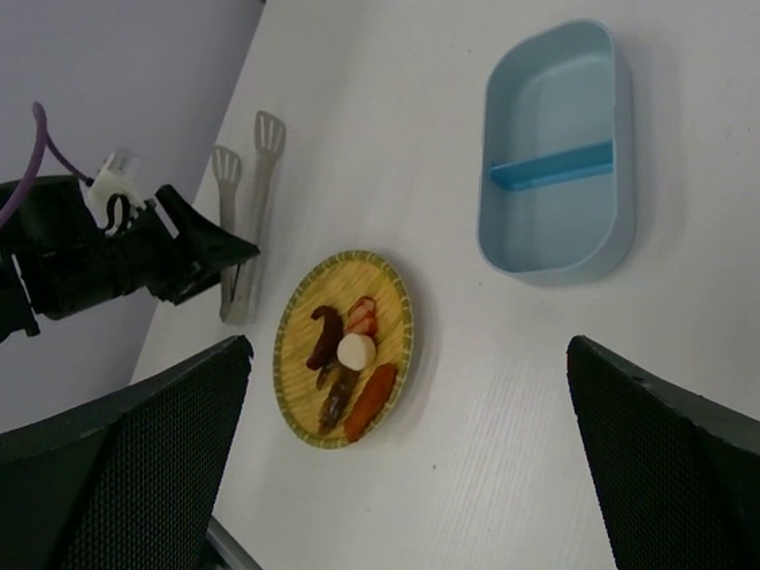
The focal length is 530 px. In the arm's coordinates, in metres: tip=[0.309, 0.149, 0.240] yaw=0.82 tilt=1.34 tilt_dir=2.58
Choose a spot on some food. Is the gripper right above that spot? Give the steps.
Food: at (345, 350)
Where the gripper would land: (646, 420)
Offset right in the image ≈ -0.231 m
Offset up in the image ≈ 0.075 m
Image right, in the arm's axes = (cos(yaw), sin(yaw)) = (cos(0.82), sin(0.82)) = (0.682, 0.731)
Image up, in the arm's axes = (-sin(yaw), cos(yaw)) = (-0.731, 0.682)
Move = offset right × image right + offset up × image up = -0.231 × (0.682, 0.731) + 0.075 × (-0.731, 0.682) = (-0.212, -0.118) m
New position = tip + move = (0.309, 0.149) + (-0.212, -0.118) = (0.097, 0.031) m
Distance to move = √((-0.212)² + (-0.118)²) = 0.243 m
Lined up (within 0.02 m)? 0.243 ≥ 0.02, so no
